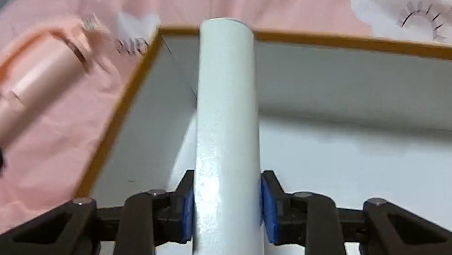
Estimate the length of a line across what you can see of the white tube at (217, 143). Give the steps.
True size ≈ 2.4 cm
Edges: (196, 143), (258, 143)
Size in the image = 258 − 196 = 62 px
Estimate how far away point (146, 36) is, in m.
0.390
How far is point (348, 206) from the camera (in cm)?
27.6
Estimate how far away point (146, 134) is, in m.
0.293
